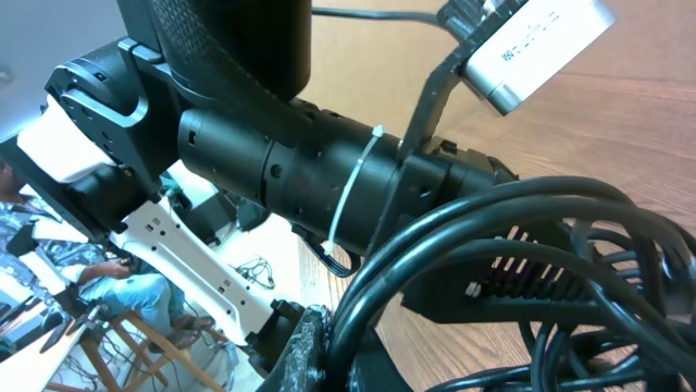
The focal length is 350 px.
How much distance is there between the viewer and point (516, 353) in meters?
0.406

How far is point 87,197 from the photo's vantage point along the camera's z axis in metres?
0.347

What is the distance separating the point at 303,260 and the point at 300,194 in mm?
725

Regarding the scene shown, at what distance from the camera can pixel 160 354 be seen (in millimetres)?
1878

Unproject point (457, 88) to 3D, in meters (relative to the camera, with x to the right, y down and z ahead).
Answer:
(0.313, -0.294, 0.984)

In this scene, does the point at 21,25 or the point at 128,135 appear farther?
the point at 21,25

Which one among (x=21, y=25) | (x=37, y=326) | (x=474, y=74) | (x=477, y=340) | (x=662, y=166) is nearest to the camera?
(x=474, y=74)

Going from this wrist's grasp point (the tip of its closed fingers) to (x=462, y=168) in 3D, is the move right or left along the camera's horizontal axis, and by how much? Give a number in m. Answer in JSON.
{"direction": "right", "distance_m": 0.037}

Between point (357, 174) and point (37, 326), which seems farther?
point (37, 326)

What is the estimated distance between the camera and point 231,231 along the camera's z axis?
12.836 ft

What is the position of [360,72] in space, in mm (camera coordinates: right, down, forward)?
(40, -316, 916)

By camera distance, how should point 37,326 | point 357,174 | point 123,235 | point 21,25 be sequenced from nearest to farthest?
1. point 357,174
2. point 123,235
3. point 37,326
4. point 21,25

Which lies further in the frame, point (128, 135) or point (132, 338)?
point (132, 338)

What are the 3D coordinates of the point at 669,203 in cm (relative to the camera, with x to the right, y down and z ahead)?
(41.7, 1.1, 45.1)

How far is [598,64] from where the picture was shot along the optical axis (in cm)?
76.1

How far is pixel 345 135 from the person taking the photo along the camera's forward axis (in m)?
0.147

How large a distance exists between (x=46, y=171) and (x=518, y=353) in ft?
1.717

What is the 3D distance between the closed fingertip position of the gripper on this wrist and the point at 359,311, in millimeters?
18

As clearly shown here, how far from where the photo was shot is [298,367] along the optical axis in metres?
0.063

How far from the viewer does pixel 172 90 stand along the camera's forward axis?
159mm

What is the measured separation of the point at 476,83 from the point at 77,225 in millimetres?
411

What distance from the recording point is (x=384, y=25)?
88.9 centimetres

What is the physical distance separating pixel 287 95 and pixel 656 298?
0.152 meters

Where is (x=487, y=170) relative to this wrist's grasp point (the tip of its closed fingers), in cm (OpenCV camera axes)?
(4.7, -4.3, 2.1)

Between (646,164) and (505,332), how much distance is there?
340 mm

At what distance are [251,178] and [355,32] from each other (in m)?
0.833

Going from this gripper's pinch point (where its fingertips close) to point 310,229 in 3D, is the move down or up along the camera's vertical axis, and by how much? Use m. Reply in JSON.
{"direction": "up", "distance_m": 0.019}
